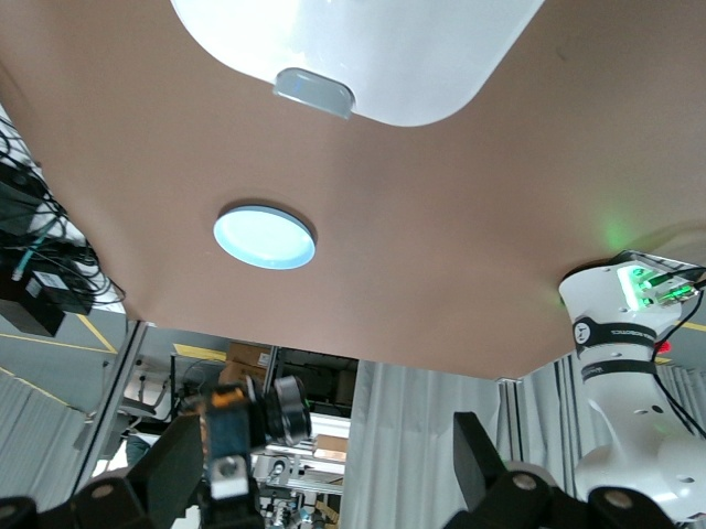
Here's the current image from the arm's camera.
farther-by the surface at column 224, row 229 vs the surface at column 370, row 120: 0.233 meters
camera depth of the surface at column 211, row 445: 0.413 meters
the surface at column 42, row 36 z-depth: 0.495 meters
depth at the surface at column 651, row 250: 0.720 meters
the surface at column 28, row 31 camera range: 0.491 meters
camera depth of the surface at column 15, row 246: 0.849 meters
